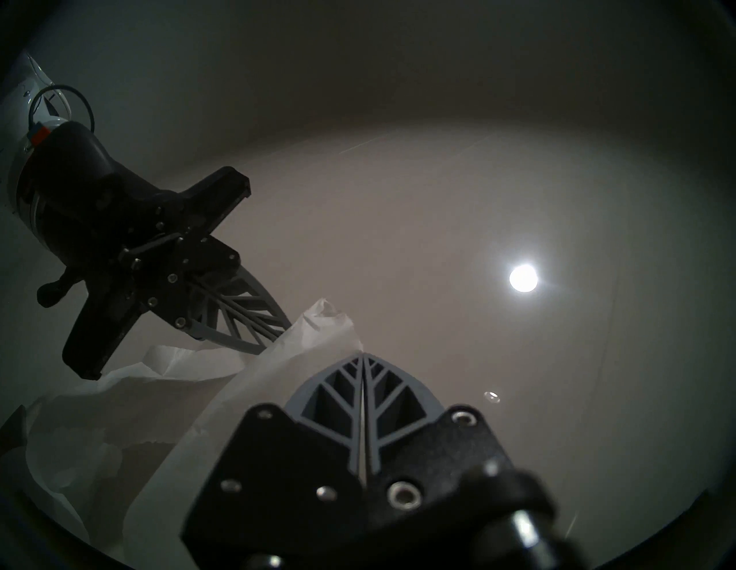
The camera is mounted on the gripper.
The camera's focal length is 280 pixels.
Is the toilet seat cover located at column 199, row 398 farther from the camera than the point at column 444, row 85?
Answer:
No
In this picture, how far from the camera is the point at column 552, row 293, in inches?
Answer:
8.4 inches
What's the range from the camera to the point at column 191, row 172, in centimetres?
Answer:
91.3 centimetres
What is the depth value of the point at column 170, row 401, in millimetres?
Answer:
193 millimetres
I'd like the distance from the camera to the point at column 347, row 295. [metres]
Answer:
0.254 metres
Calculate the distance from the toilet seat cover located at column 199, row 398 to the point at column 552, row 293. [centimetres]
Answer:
28.6 centimetres
